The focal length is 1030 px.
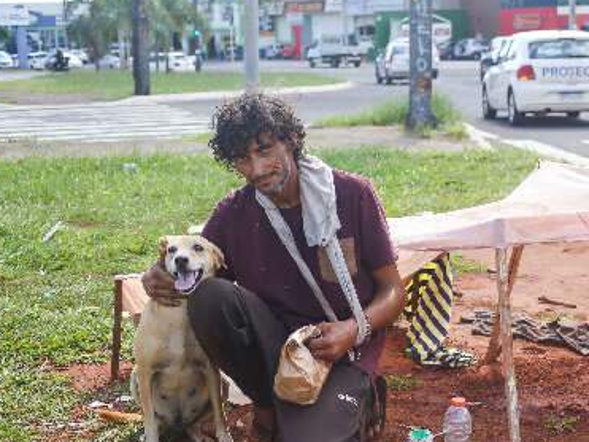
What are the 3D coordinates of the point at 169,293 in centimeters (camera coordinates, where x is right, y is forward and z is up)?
(-45, 380, -26)

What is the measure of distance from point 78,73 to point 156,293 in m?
51.4

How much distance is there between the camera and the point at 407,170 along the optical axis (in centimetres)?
1123

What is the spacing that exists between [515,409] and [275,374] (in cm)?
92

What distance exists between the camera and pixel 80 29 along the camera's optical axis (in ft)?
199

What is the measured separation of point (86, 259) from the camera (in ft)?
24.1

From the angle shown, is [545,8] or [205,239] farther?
[545,8]

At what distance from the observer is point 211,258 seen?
3.88m

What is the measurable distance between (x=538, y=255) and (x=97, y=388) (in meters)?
3.83

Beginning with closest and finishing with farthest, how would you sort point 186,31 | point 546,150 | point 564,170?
point 564,170 < point 546,150 < point 186,31

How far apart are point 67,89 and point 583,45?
69.8 feet

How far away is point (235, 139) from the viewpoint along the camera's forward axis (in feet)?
12.4

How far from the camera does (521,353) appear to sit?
5232mm

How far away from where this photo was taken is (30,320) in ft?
19.2

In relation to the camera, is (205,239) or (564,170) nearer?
(205,239)

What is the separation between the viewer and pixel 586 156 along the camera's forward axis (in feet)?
44.0

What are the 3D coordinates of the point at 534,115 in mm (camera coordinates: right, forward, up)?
(4503, 19182, 1986)

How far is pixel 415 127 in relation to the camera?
16.1m

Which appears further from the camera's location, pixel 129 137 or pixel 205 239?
pixel 129 137

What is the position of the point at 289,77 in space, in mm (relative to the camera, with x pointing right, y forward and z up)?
(-192, 43046, 5976)

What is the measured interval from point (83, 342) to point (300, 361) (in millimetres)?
2192

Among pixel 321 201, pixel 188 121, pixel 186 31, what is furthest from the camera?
pixel 186 31

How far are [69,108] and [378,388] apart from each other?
863 inches
